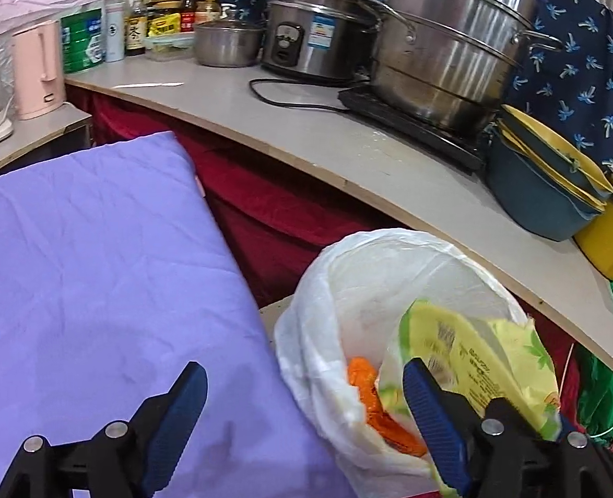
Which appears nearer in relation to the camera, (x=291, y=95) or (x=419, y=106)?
(x=419, y=106)

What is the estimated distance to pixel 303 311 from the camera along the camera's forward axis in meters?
0.23

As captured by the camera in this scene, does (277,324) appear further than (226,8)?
No

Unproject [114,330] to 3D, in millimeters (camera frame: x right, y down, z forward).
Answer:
(-152, 61, 214)

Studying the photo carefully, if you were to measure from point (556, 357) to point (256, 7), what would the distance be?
1.33m

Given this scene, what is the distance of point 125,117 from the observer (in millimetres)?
572

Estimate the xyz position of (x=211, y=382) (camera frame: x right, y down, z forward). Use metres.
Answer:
(-0.068, 0.095, 0.208)

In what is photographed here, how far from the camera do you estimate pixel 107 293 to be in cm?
23.6

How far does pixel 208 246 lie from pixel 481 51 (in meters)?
0.49

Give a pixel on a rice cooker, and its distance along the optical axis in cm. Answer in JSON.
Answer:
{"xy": [318, 32], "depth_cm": 58.4}

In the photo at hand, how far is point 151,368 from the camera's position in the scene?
203 millimetres

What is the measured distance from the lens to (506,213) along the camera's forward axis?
0.43 meters

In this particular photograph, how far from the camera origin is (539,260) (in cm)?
36.1

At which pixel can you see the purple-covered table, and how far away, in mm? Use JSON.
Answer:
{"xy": [93, 277], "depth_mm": 243}

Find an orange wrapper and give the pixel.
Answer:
(370, 398)

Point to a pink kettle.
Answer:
[38,69]

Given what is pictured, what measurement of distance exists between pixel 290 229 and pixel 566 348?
1.820ft

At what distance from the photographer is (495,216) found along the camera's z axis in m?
0.41

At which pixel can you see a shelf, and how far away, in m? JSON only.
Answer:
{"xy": [302, 137], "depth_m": 0.440}

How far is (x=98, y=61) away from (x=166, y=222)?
2.551 feet

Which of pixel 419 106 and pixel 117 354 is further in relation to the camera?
pixel 419 106

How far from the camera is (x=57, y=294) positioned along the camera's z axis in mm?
220

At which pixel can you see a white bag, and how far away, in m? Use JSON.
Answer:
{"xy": [354, 272], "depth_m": 0.321}
